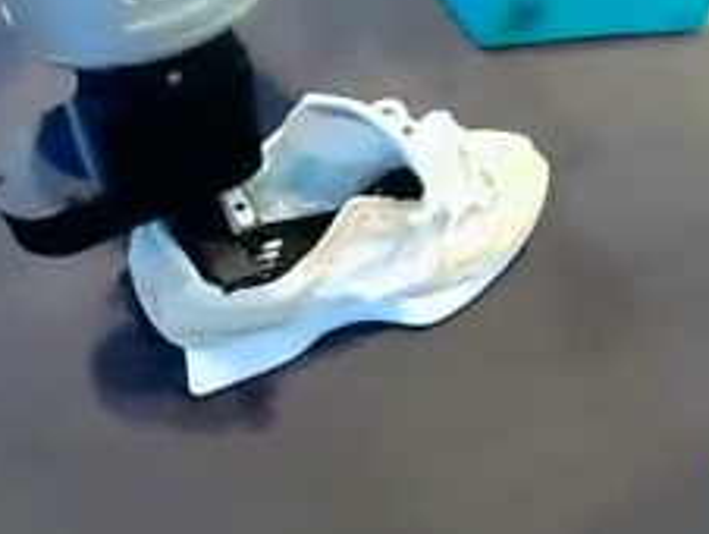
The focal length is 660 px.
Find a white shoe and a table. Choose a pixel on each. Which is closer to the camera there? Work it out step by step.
White shoe: at (378, 218), depth ~ 34.1 cm
Table: at (597, 425), depth ~ 40.3 cm
Depths: 34.1 < 40.3
Closer: white shoe
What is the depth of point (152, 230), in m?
0.33
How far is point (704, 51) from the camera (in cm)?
58.7
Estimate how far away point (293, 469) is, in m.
0.39
